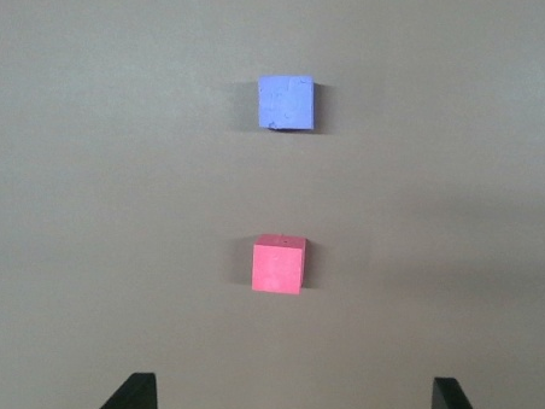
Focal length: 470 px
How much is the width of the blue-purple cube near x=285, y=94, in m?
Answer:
roughly 0.061 m
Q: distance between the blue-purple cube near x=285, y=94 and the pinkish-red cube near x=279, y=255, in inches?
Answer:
Roughly 7.5 in.
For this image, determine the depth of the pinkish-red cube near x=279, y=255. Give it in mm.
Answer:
The depth is 574 mm.
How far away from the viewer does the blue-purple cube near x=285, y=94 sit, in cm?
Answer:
53.7 cm, roughly.
